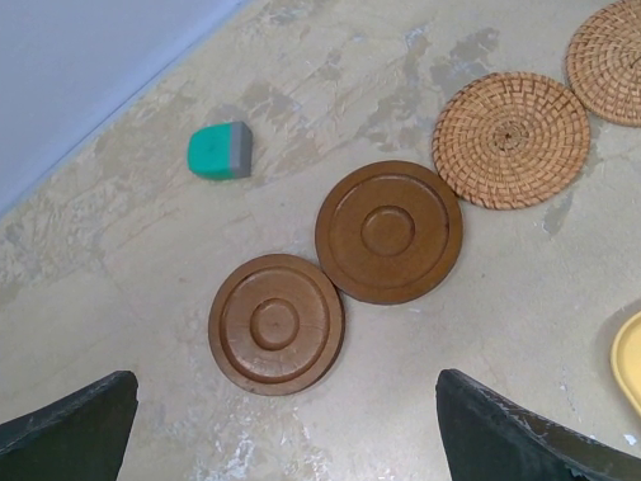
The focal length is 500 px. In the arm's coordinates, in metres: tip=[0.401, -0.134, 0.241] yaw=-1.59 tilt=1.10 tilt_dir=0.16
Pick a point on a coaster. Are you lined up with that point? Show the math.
Coaster: at (389, 231)
Spot straight below the gripper: (397, 404)
Error right in the image ≈ 0.001 m
Error up in the image ≈ 0.125 m
Image right, in the arm's axes = (cos(yaw), sin(yaw)) = (cos(-1.59), sin(-1.59)) = (-0.019, -1.000)
Image up, in the arm's axes = (-sin(yaw), cos(yaw)) = (1.000, -0.019)
Move = error right · image right + error up · image up = 0.001 · (-0.019, -1.000) + 0.125 · (1.000, -0.019) = (0.125, -0.003) m
Target = tip + move = (0.401, -0.134) + (0.125, -0.003) = (0.526, -0.137) m
Distance to move = √(0.125² + (-0.003)²) = 0.125 m
Lined up (within 0.02 m)? 0.125 ≥ 0.02, so no
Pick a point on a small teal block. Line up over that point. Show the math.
Small teal block: at (220, 151)
Spot straight below the gripper: (397, 404)
Error right in the image ≈ -0.133 m
Error up in the image ≈ 0.204 m
Image right, in the arm's axes = (cos(yaw), sin(yaw)) = (cos(-1.59), sin(-1.59)) = (-0.019, -1.000)
Image up, in the arm's axes = (-sin(yaw), cos(yaw)) = (1.000, -0.019)
Move = error right · image right + error up · image up = -0.133 · (-0.019, -1.000) + 0.204 · (1.000, -0.019) = (0.207, 0.129) m
Target = tip + move = (0.401, -0.134) + (0.207, 0.129) = (0.608, -0.005) m
Distance to move = √(0.207² + 0.129²) = 0.244 m
Lined up before the move (within 0.02 m)? 0.244 ≥ 0.02, so no
